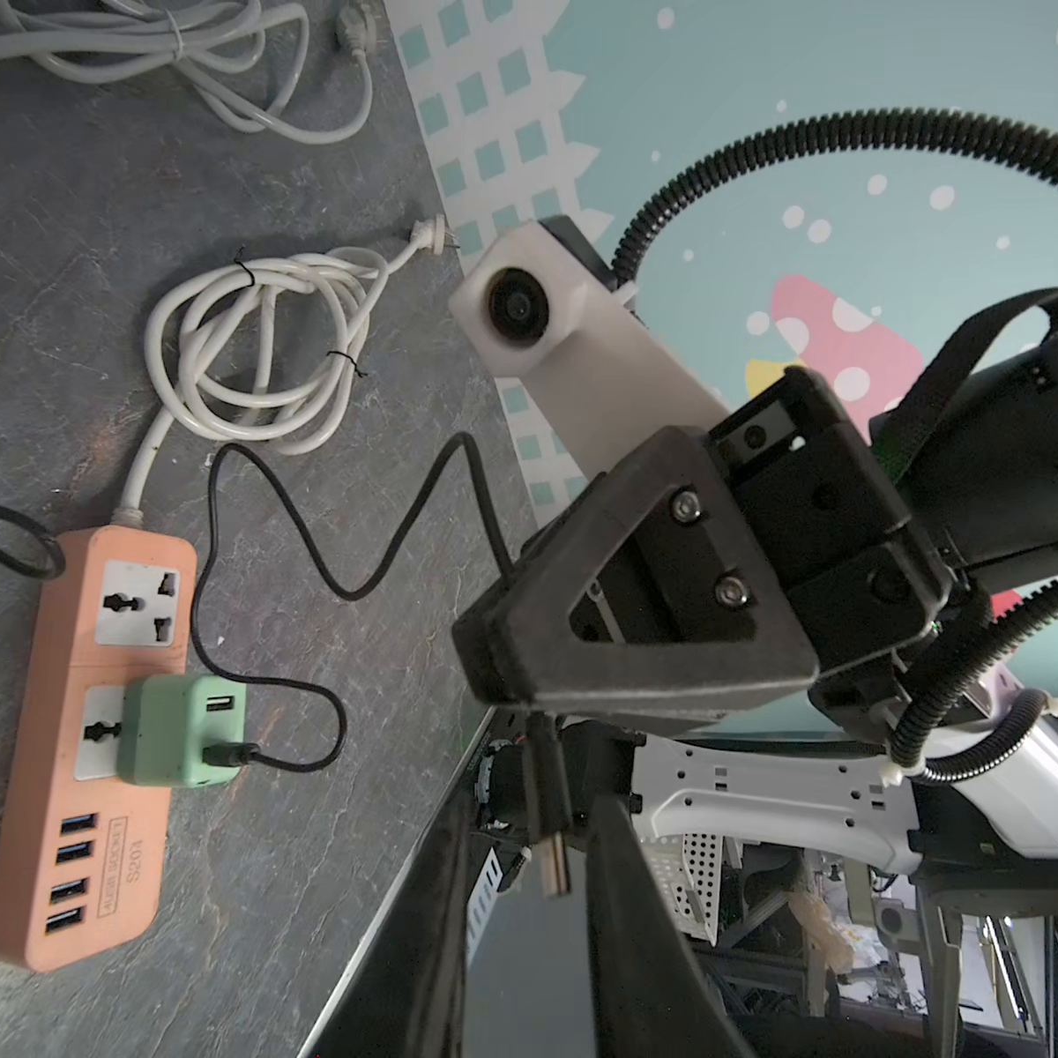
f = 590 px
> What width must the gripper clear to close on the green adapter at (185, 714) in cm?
Approx. 5.2cm
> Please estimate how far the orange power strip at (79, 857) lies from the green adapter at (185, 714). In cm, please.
Approx. 6.5cm
